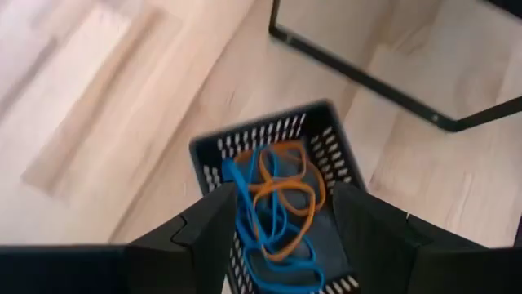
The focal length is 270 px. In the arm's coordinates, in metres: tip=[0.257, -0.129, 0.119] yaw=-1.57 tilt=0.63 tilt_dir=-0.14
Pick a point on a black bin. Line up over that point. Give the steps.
Black bin: pixel (273, 147)
Going straight down, the gripper lands at: (261, 209)
Offset right in the picture ≈ 0.010 m
Offset up in the picture ≈ 0.055 m
Picture right, in the arm's axes = (cos(yaw), sin(yaw)) = (cos(-1.57), sin(-1.57)) = (0.001, -1.000)
Picture up, in the arm's axes = (-sin(yaw), cos(yaw)) = (1.000, 0.001)
Move = offset right · picture right + offset up · picture up = 0.010 · (0.001, -1.000) + 0.055 · (1.000, 0.001) = (0.055, -0.010) m
Goal = tip + move = (0.257, -0.129) + (0.055, -0.010) = (0.312, -0.139) m
Length of the move = √(0.055² + (-0.010)²) = 0.056 m
Already lined up (within 0.02 m)? 0.056 ≥ 0.02, so no
